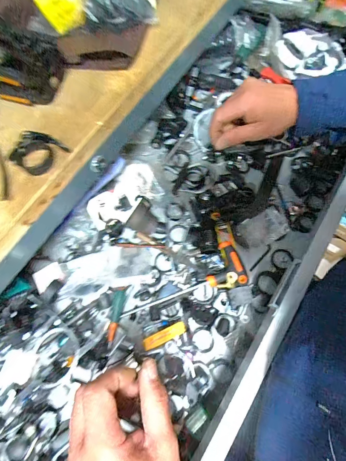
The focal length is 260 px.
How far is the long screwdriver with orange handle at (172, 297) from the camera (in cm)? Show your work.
Edges: (124, 312), (236, 280)
Actual span ~ 18.0 cm
Apparent span = sqrt((236 - 124)**2 + (312 - 280)**2) = 116 px
Depth = focal length * actual span / apparent span = 260 * 18.0 / 116 = 40.3 cm
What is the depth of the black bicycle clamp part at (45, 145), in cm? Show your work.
Edges: (8, 159), (70, 151)
Actual span ~ 7.4 cm
Apparent span = sqrt((70 - 8)**2 + (159 - 151)**2) = 63 px
Depth = focal length * actual span / apparent span = 260 * 7.4 / 63 = 30.5 cm
